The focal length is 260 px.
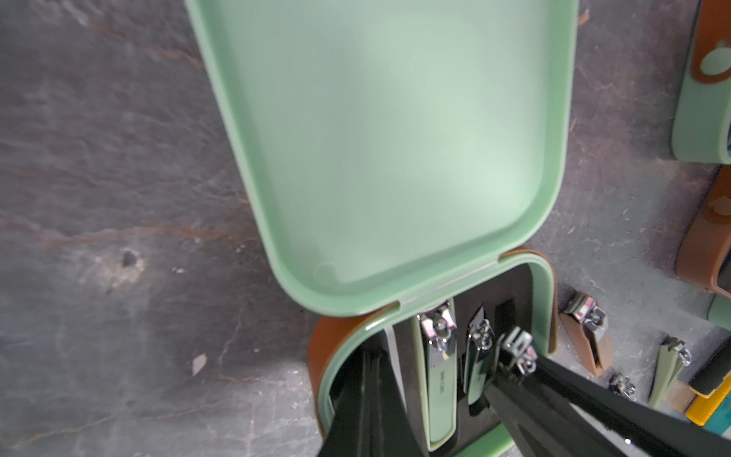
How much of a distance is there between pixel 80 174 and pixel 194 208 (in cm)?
2.4

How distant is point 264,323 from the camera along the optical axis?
0.286 feet

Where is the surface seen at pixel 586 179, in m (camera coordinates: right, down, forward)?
(0.115, -0.021, 0.134)

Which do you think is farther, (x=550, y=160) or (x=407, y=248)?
(x=550, y=160)

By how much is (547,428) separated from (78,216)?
0.509 ft

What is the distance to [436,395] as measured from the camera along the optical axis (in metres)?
0.108

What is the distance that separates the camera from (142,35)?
0.192 feet

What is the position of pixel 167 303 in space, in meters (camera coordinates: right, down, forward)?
(-0.059, 0.022, 0.074)

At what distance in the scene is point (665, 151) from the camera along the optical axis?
0.511 feet

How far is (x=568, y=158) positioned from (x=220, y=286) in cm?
15.7

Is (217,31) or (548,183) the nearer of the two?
(217,31)

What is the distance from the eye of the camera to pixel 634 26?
0.389ft

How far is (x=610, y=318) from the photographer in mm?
185

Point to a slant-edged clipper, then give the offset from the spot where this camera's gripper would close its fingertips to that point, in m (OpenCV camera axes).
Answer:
[478,347], offset (0.047, 0.000, 0.014)

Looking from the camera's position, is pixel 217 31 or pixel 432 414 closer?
pixel 217 31

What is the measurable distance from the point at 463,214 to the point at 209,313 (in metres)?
0.089

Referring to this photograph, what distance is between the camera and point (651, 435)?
83 mm

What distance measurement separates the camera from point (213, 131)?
0.068m
